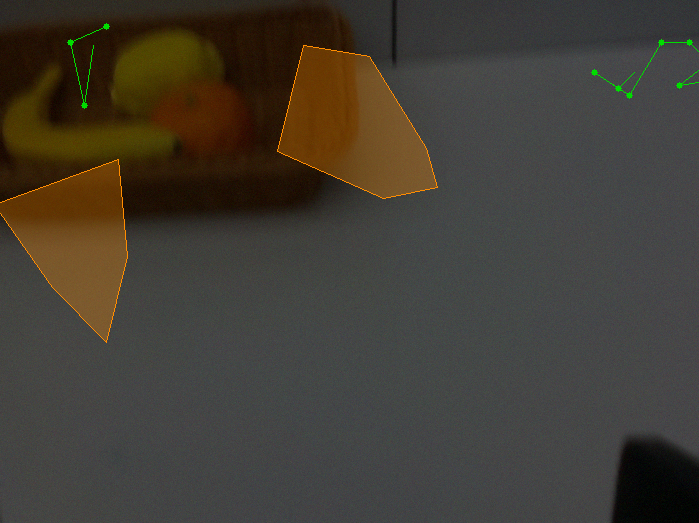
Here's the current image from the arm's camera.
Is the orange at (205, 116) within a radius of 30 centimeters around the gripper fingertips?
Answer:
nope
